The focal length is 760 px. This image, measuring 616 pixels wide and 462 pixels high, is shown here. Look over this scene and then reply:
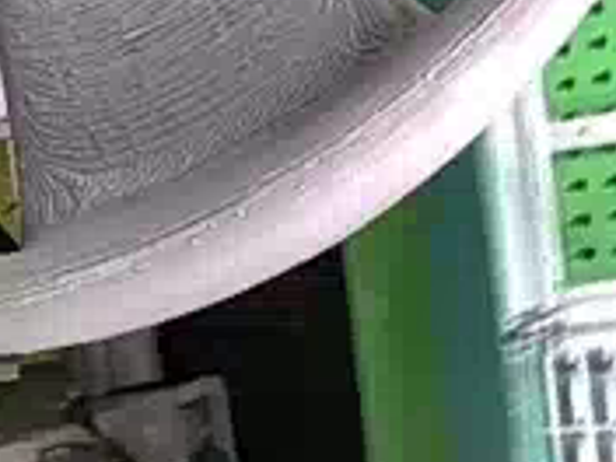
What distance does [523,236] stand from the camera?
0.329m

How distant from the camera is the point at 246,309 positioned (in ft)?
4.180

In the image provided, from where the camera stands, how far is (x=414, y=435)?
41.7 cm

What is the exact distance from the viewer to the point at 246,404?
1.266 metres

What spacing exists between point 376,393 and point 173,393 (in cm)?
78.2

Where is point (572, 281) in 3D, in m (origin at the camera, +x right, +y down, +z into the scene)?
(0.385, 0.075, 1.094)

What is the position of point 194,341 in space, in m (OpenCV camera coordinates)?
(-0.196, 0.192, 1.299)

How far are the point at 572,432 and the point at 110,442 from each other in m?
0.576

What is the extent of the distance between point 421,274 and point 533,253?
10.2 cm

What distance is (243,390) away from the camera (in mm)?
1269

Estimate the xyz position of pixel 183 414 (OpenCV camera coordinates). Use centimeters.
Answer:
(-19.2, 28.5, 115.0)

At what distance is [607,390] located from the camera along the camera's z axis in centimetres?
93.5

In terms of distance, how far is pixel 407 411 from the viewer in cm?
41.9

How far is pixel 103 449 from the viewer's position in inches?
33.55

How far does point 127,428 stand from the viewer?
96.9 cm
